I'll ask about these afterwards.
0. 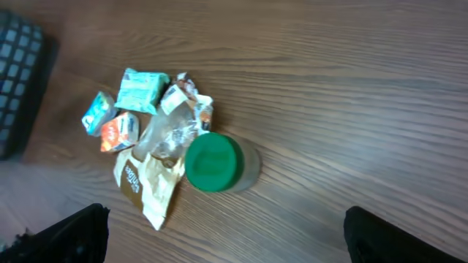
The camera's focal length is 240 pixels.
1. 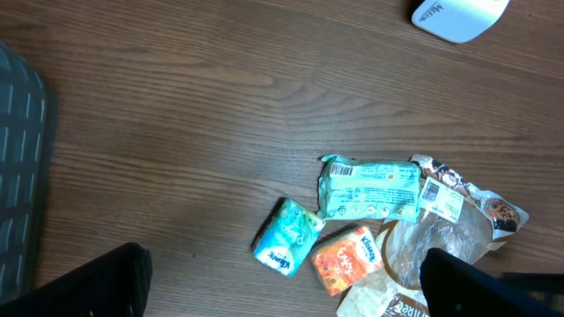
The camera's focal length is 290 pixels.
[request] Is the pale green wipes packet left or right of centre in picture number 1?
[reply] Right
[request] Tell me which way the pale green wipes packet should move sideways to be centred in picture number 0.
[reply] Right
